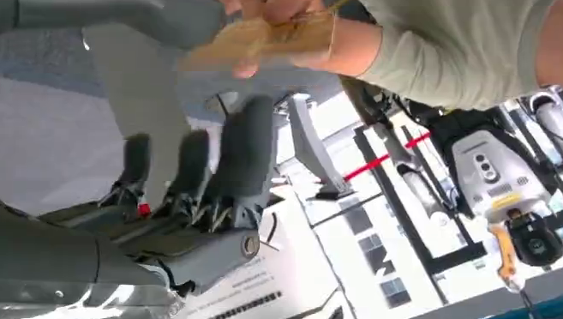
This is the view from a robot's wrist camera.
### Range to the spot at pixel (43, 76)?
It's 1.52 m away.

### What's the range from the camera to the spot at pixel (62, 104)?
Maybe 1.69 m.

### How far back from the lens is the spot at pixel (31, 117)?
About 1.62 m from the camera.

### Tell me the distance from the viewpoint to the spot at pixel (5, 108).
Looks like 1.50 m.

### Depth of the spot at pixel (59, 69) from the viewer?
It's about 1.55 m away.

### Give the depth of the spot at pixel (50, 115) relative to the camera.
Depth: 1.68 m.

